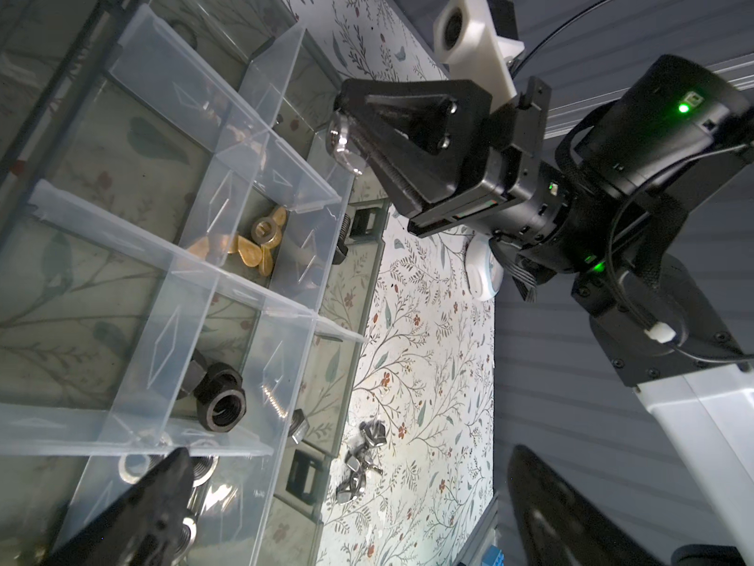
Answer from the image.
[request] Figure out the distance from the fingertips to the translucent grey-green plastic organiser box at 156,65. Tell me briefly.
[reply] roughly 17.4 cm
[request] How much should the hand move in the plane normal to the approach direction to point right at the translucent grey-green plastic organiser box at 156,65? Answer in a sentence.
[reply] You'd move 8.5 cm to the left and 10.5 cm up.
